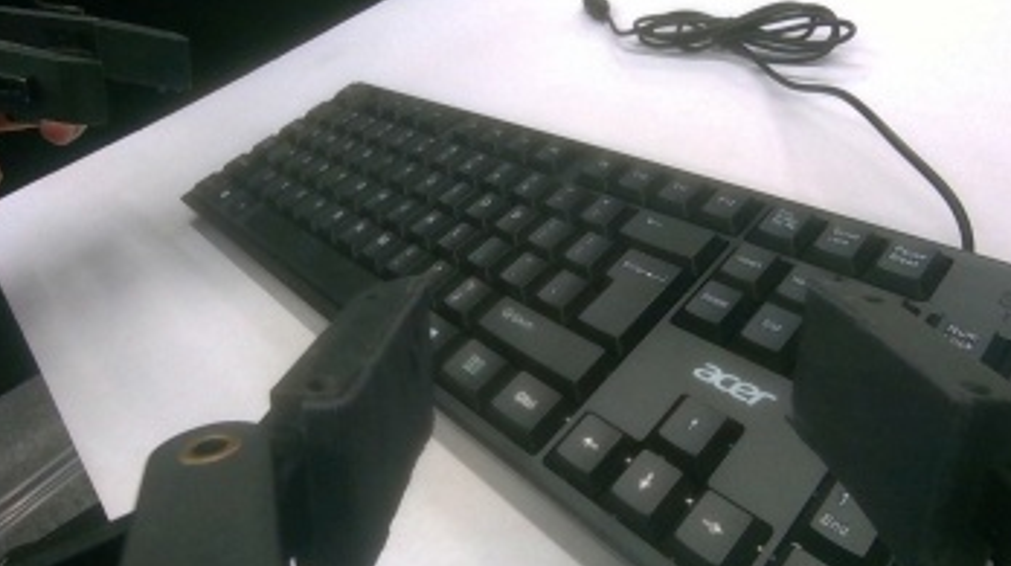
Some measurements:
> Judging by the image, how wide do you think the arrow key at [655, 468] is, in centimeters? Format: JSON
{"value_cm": 1.6}
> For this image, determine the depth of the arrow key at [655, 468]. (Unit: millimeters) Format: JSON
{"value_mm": 155}
